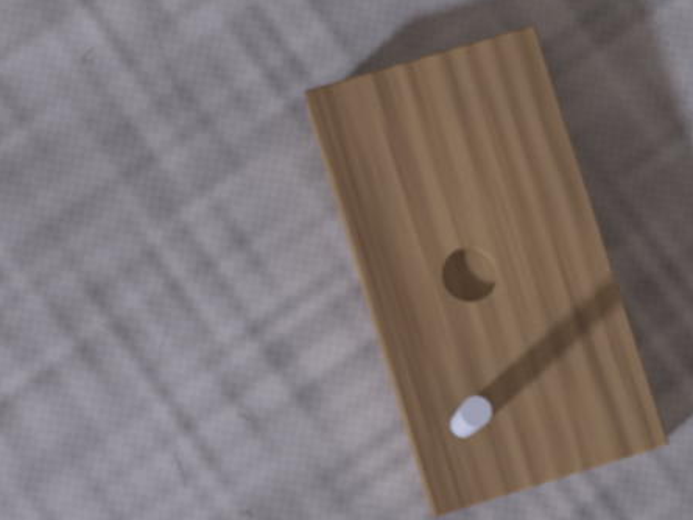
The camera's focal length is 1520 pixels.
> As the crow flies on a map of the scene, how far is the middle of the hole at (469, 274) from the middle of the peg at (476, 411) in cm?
2.8 centimetres
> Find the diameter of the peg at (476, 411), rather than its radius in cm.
0.5 centimetres
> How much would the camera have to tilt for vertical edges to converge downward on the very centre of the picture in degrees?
9 deg
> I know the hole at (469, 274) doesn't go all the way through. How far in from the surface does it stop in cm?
0.3 centimetres
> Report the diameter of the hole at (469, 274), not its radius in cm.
1.1 centimetres
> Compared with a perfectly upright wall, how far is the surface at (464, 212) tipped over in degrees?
90 deg
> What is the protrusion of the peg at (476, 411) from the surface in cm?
3.9 centimetres
